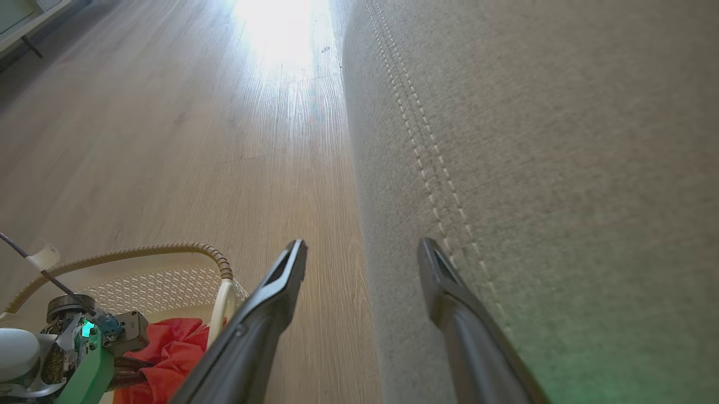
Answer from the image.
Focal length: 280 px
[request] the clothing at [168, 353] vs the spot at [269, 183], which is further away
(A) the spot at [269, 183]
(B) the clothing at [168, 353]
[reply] (A)
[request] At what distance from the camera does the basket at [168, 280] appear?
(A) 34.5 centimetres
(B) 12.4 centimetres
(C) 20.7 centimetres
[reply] (A)
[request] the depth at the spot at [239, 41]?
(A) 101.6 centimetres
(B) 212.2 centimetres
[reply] (A)
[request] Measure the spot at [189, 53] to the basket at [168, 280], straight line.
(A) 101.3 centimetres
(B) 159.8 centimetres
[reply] (A)
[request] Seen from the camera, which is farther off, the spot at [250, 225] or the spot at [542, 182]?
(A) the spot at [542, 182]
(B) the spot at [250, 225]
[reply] (B)
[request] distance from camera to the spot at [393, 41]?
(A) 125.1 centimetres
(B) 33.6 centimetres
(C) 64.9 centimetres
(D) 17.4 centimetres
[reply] (D)
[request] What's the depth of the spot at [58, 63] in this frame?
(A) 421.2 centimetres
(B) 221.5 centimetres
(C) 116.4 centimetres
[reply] (C)
